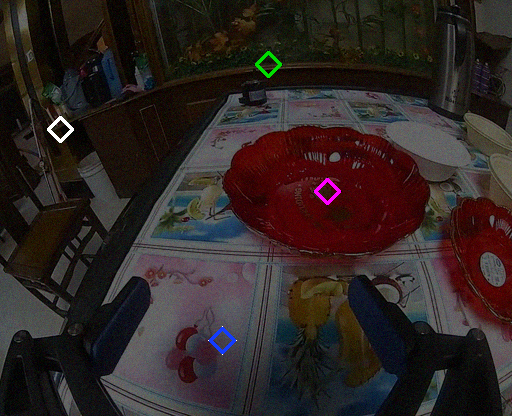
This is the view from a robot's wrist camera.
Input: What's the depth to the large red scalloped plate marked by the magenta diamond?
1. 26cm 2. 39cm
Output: 1
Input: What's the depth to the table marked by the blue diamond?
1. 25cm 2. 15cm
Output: 2
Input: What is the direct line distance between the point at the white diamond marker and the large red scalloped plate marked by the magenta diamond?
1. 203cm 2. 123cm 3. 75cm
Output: 1
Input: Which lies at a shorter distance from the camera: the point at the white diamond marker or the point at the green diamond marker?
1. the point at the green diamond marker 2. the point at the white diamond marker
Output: 1
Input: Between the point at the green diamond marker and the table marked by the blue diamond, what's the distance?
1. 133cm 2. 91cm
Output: 1
